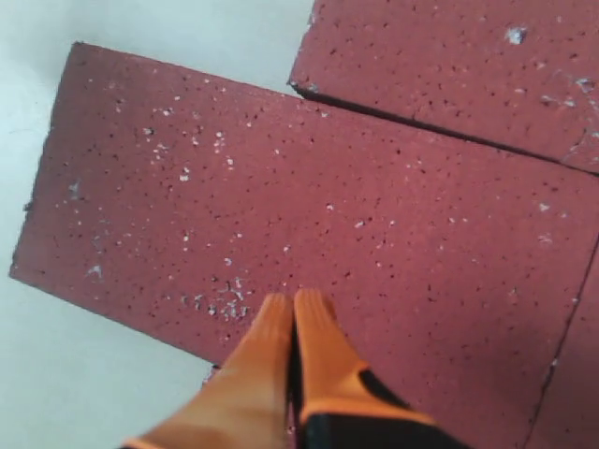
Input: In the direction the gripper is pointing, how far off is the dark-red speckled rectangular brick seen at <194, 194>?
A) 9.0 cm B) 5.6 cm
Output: A
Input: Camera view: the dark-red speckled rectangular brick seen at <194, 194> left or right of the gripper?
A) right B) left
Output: B
